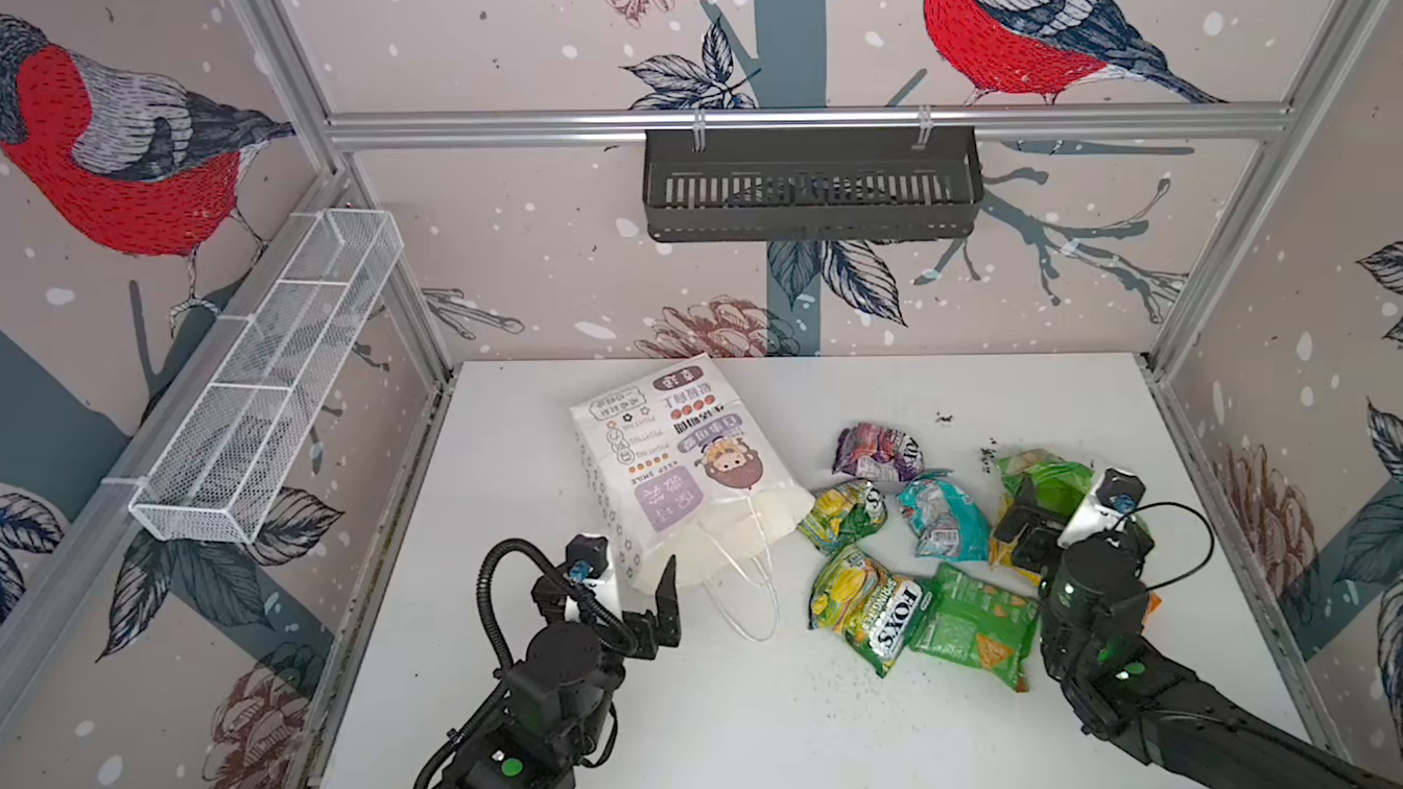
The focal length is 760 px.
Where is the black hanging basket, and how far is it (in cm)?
(693, 189), 95.0 cm
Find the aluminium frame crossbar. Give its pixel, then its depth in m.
(916, 127), 0.917 m
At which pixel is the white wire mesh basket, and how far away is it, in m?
(345, 257), 0.933 m
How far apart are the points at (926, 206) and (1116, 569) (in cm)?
51.0
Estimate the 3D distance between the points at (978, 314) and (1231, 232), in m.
0.355
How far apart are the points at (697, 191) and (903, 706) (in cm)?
66.9
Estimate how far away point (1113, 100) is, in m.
0.948
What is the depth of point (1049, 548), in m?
0.744
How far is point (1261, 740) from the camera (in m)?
0.533
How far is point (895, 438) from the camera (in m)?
1.046
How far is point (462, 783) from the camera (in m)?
0.579
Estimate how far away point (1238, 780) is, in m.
0.530
